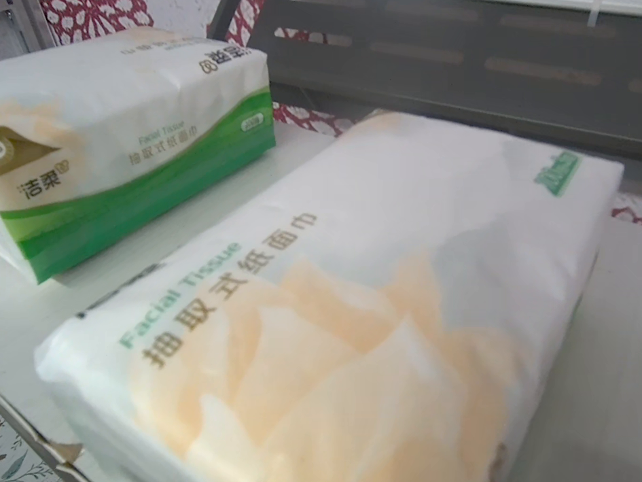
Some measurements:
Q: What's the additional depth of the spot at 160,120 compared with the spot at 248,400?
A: Roughly 11.8 cm
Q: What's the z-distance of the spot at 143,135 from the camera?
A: Roughly 19.7 cm
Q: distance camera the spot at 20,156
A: Roughly 16.3 cm
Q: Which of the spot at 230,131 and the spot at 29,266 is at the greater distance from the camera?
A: The spot at 230,131
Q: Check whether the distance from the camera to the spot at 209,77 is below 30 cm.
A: Yes
